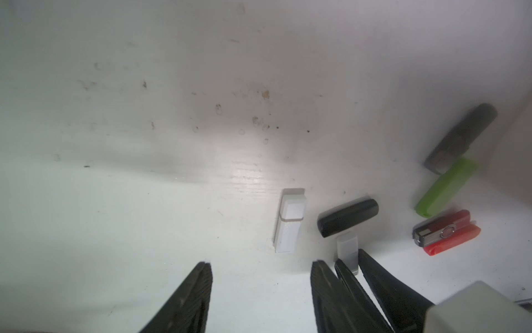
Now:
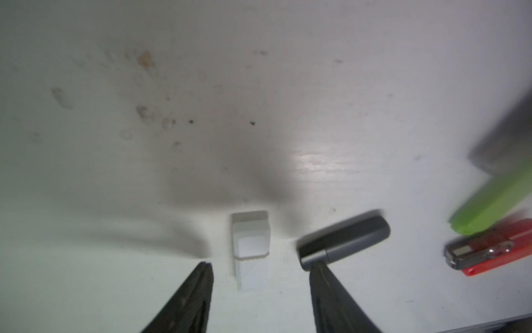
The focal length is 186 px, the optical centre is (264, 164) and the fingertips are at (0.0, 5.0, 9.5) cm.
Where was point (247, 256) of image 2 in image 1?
[290, 219]
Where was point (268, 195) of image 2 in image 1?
[307, 177]
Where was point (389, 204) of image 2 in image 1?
[377, 191]
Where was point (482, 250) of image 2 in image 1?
[436, 231]
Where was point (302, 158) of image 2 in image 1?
[329, 155]
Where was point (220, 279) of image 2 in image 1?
[262, 242]
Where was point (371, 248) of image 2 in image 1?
[367, 221]
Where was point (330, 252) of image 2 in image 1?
[342, 222]
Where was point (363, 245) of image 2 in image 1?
[363, 218]
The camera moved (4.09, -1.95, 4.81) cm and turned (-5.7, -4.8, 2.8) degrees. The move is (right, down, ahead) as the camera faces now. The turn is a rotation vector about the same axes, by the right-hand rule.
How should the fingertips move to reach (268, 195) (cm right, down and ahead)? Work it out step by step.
Match in image 1: (307, 177)
Lens distortion: small
Without the rotation = (307, 177) rotated by (5.7, 4.8, -2.8) degrees = (324, 156)
Parallax in x = 324 - 268 = 56 px
Pixels from centre = 324 - 264 = 60 px
Depth = (focal length * move right - pixels from centre * move ahead) / parallax = (186 * 4.09 - 60 * 4.81) / 56 = (760.74 - 288.6) / 56 = 472.14 / 56 = 8.4 cm
Right of the camera = (x - centre x) * depth / focal length = (268 - 264) * 8.4 / 186 = 0.2 cm
Down from the camera = (y - centre y) * depth / focal length = (195 - 164) * 8.4 / 186 = 1.4 cm
From the fingertips = (right, down, depth) - fingertips = (0.2, 1.4, 8.4) - (0.0, 5.0, 9.5) = (0.2, -3.6, -1.1) cm
Between the fingers? no
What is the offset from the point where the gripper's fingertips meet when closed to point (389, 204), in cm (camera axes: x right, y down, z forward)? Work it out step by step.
Match in image 1: (377, 191)
Lens distortion: small
Without the rotation = (377, 191) rotated by (5.7, 4.8, -2.8) degrees = (399, 167)
Parallax in y = 167 - 204 = -37 px
Pixels from centre = 167 - 164 = 3 px
Depth = (focal length * move down - pixels from centre * move ahead) / parallax = (186 * (-1.95) - 3 * 4.81) / (-37) = (-362.7 - 14.43) / (-37) = -377.13 / (-37) = 10.2 cm
Right of the camera = (x - centre x) * depth / focal length = (389 - 264) * 10.2 / 186 = 6.9 cm
Down from the camera = (y - centre y) * depth / focal length = (204 - 164) * 10.2 / 186 = 2.2 cm
From the fingertips = (right, down, depth) - fingertips = (6.9, 2.2, 10.2) - (0.0, 5.0, 9.5) = (6.9, -2.8, 0.7) cm
Between the fingers? no
